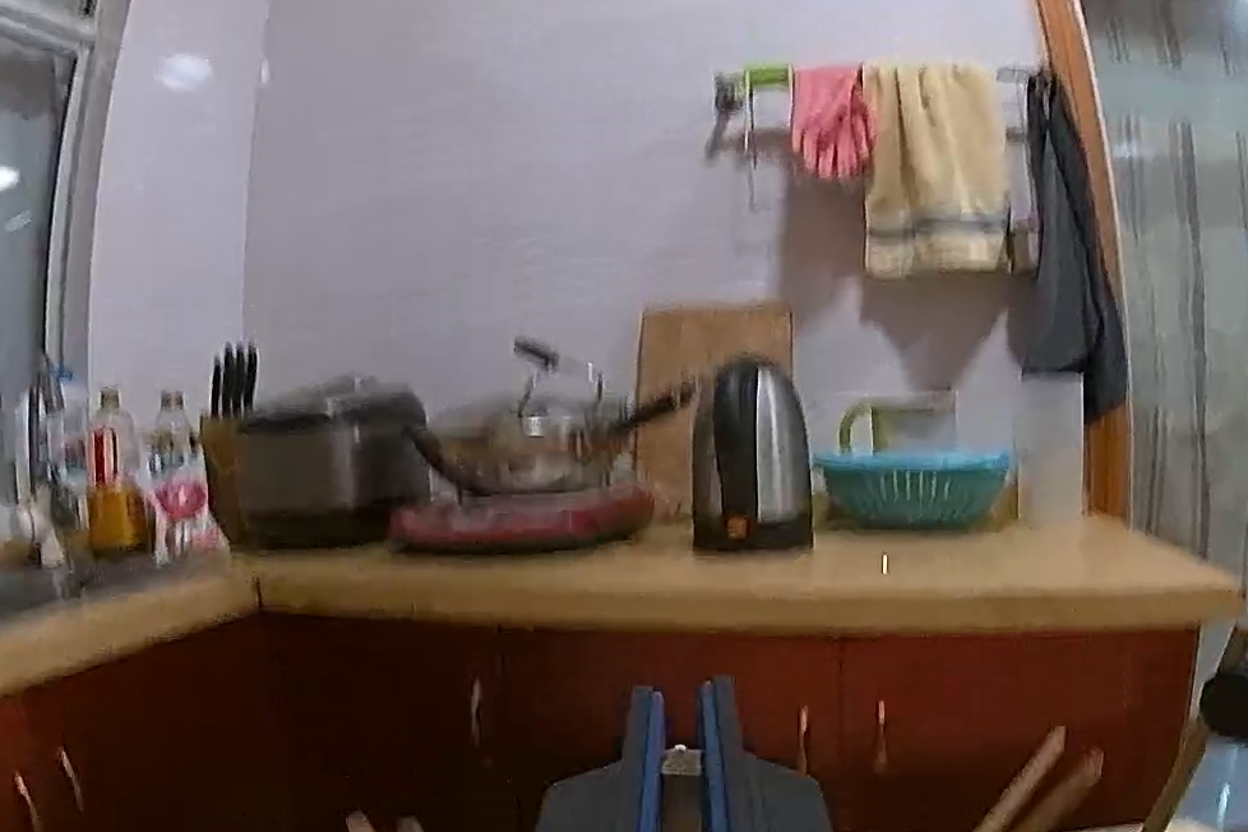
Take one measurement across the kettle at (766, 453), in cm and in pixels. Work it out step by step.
Real size ≈ 14.0 cm
Opposite edges: (692, 453), (808, 453)
Size in the image = 808 − 692 = 116 px
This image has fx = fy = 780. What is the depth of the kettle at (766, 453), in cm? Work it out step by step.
Depth = focal length × real size ÷ size in the image = 780 × 14.0 ÷ 116 = 94.1 cm
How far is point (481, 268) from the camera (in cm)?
139.4
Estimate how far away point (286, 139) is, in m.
1.479
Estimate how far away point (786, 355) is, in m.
1.255
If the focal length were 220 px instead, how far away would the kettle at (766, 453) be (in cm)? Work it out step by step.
Depth = focal length × real size ÷ size in the image = 220 × 14.0 ÷ 116 = 26.6 cm
